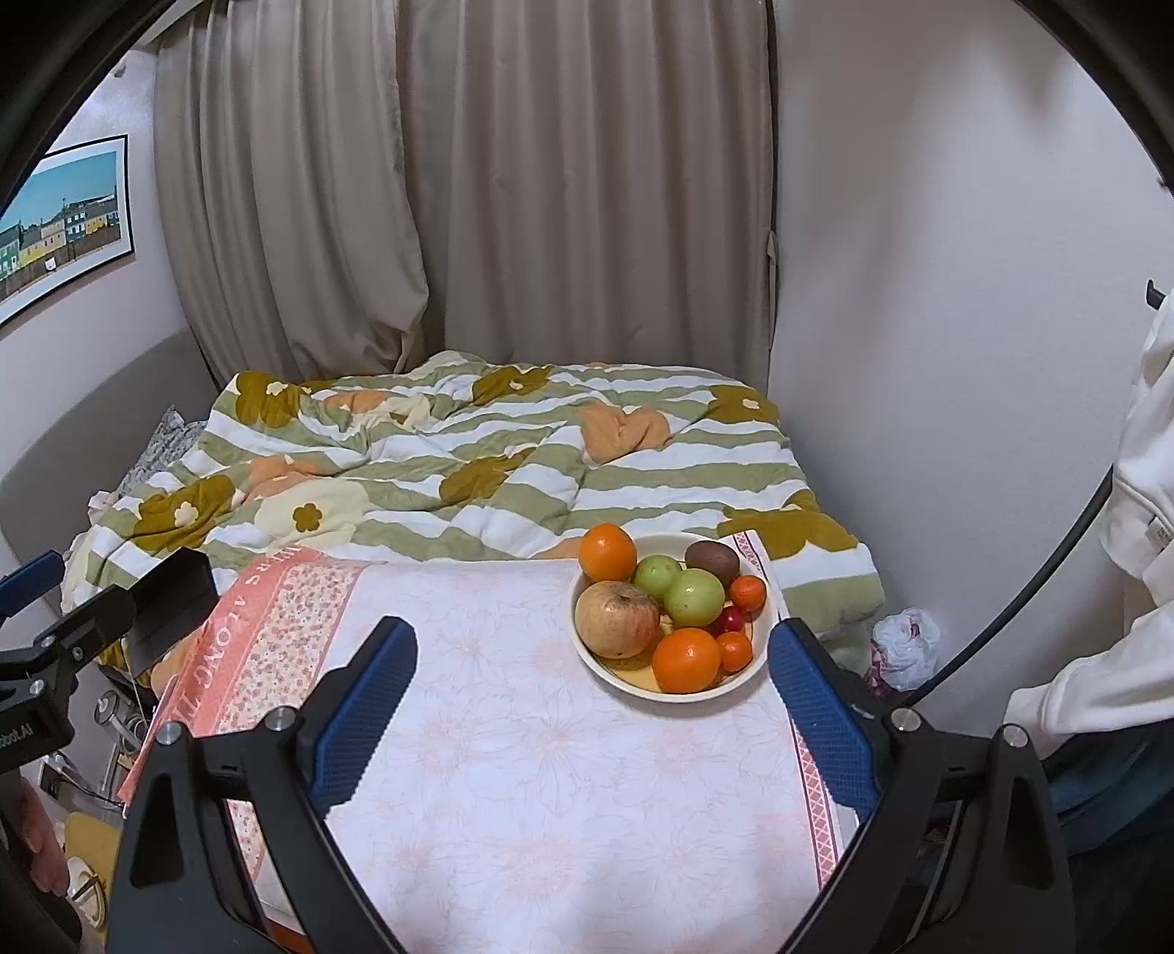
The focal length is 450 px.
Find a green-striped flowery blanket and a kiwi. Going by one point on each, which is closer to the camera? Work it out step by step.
Green-striped flowery blanket: at (458, 459), depth ~ 97.7 cm
Kiwi: at (706, 555), depth ~ 42.6 cm
Compare the depths: 42.6 < 97.7
Closer: kiwi
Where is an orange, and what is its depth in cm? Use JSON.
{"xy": [687, 660], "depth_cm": 33.7}
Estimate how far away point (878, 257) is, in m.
0.691
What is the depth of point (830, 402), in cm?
100.5
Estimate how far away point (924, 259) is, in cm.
55.4
